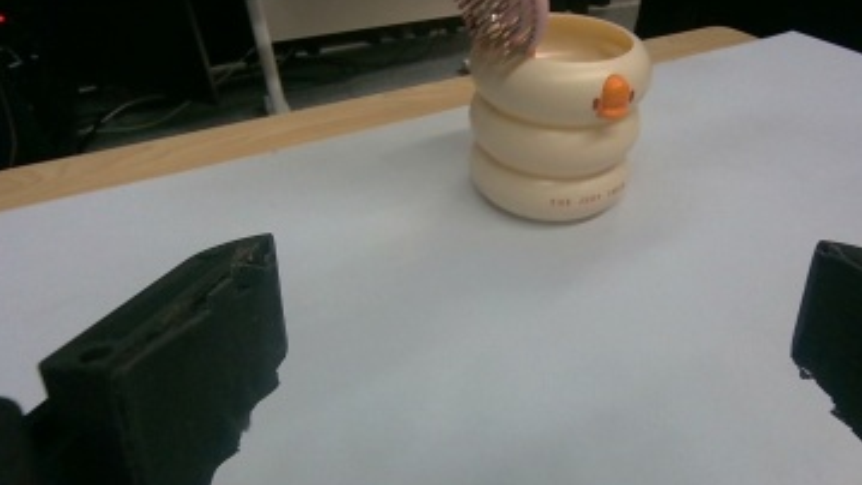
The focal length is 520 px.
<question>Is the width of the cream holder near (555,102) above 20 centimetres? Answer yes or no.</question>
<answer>no</answer>
